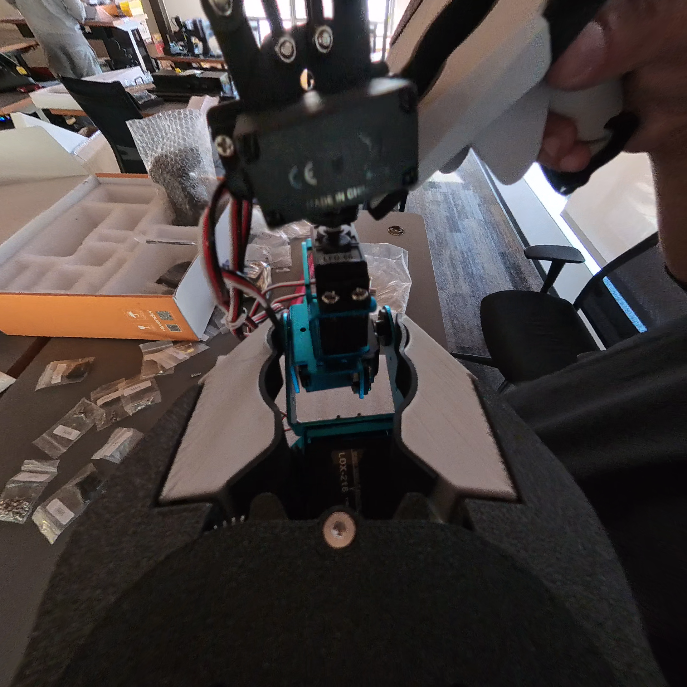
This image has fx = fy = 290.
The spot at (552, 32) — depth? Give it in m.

approximately 0.079 metres

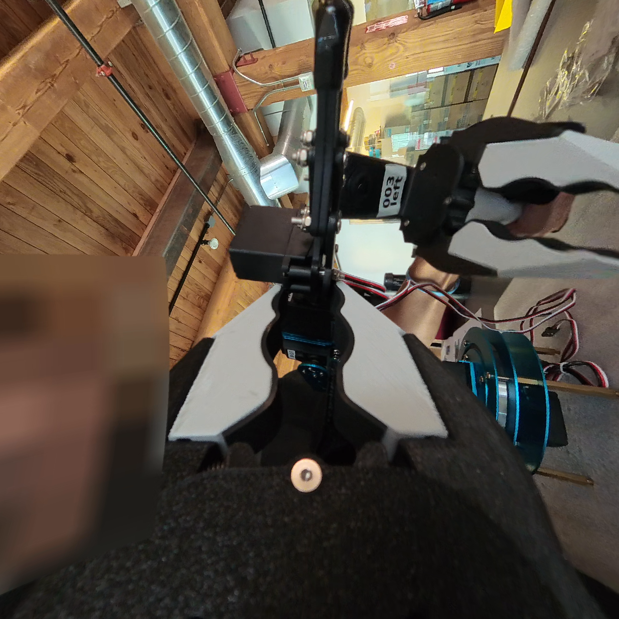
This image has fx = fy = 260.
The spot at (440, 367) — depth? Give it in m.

approximately 0.081 metres

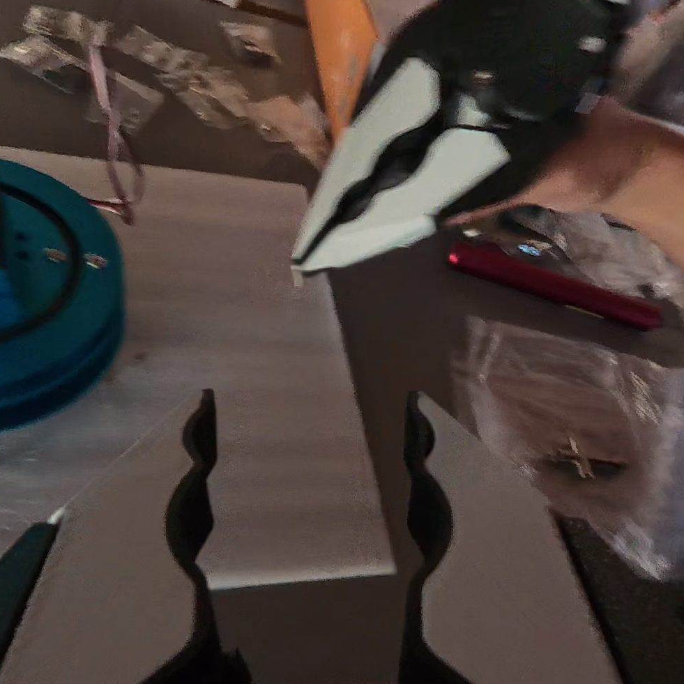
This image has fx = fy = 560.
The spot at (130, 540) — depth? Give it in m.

approximately 0.081 metres

